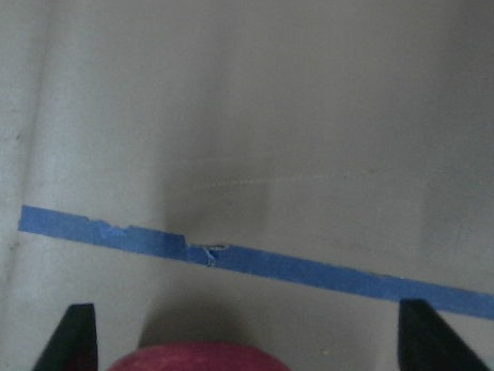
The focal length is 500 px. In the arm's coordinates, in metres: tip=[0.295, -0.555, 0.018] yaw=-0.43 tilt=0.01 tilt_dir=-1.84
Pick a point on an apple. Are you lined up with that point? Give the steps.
Apple: at (185, 366)
Where the gripper would land: (239, 282)
Gap right in the image: about -0.019 m
Gap up in the image: about -0.018 m
Image right, in the arm's axes = (cos(yaw), sin(yaw)) = (cos(-0.43), sin(-0.43)) = (0.909, -0.417)
Image up, in the arm's axes = (-sin(yaw), cos(yaw)) = (0.417, 0.909)
Move = gap right * image right + gap up * image up = -0.019 * (0.909, -0.417) + (-0.018) * (0.417, 0.909) = (-0.025, -0.008) m
New position = tip + move = (0.295, -0.555) + (-0.025, -0.008) = (0.270, -0.563) m
Length of the move = sqrt((-0.025)^2 + (-0.008)^2) = 0.026 m
Lined up (within 0.02 m)? 0.026 >= 0.02, so no
